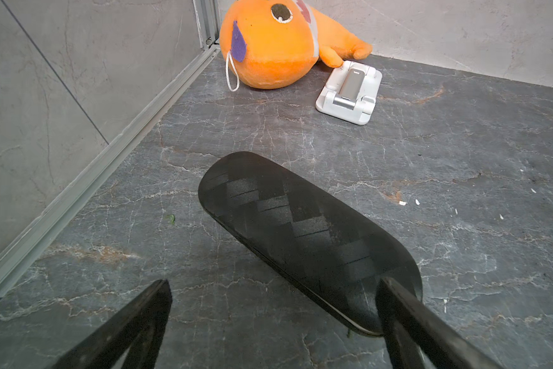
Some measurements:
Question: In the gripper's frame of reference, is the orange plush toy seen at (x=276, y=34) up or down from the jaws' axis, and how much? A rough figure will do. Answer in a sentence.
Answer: The up/down offset of the orange plush toy seen at (x=276, y=34) from the tool axis, in gripper coordinates, is 11 cm up.

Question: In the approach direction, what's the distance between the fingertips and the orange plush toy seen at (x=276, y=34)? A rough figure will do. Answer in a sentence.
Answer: To be level with the orange plush toy seen at (x=276, y=34), the gripper must still advance 18 cm.

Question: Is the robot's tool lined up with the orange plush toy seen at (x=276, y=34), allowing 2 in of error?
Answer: no

